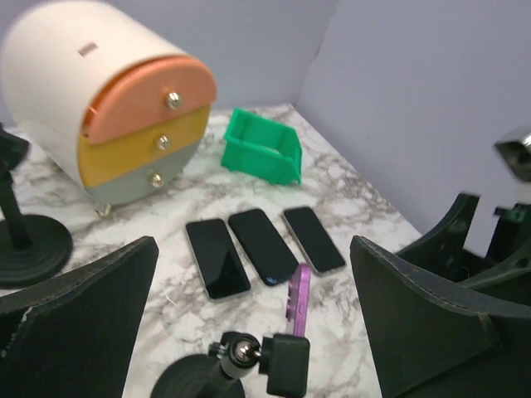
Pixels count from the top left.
**If the gripper's fingertips are the origin and the axes are the camera's (x right, y down, z forward), what are the purple phone's coordinates in centimetres?**
2.9, 3.8, 8.5

